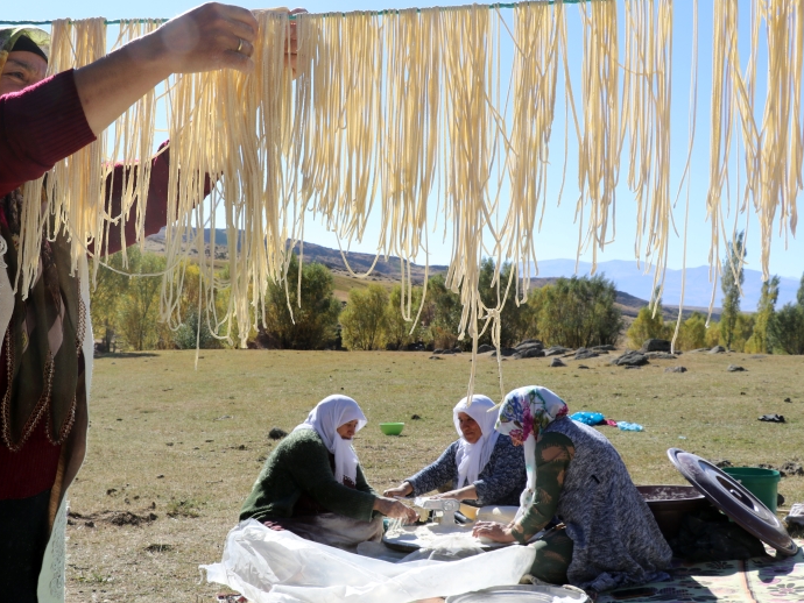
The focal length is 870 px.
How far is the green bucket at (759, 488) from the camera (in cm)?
525.0
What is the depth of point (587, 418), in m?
8.52
